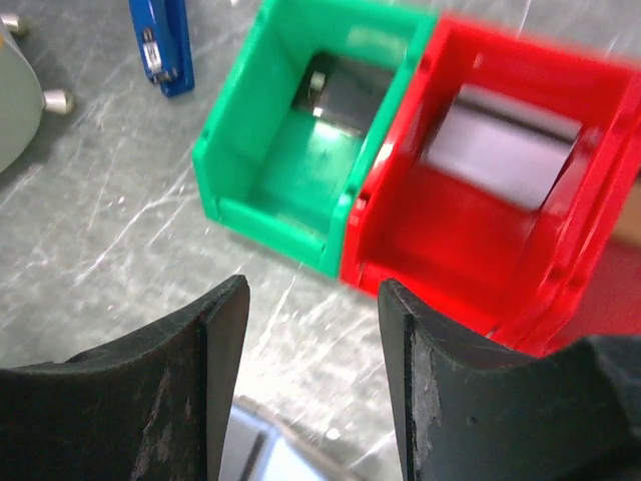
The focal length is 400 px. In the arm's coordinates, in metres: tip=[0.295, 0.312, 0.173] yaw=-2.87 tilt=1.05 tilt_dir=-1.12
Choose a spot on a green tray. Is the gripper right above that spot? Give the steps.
Green tray: at (281, 174)
Where the gripper would land: (385, 288)
Offset right in the picture ≈ -0.086 m
Offset up in the picture ≈ 0.096 m
Picture right, in the arm's axes = (cos(yaw), sin(yaw)) = (cos(-2.87), sin(-2.87)) = (-0.963, -0.268)
Picture up, in the arm's axes = (-sin(yaw), cos(yaw)) = (0.268, -0.963)
Move = offset right × picture right + offset up × picture up = -0.086 × (-0.963, -0.268) + 0.096 × (0.268, -0.963) = (0.109, -0.069) m
New position = tip + move = (0.295, 0.312) + (0.109, -0.069) = (0.404, 0.243) m
Distance to move = √(0.109² + (-0.069)²) = 0.129 m
Lined up (within 0.02 m)? 0.129 ≥ 0.02, so no
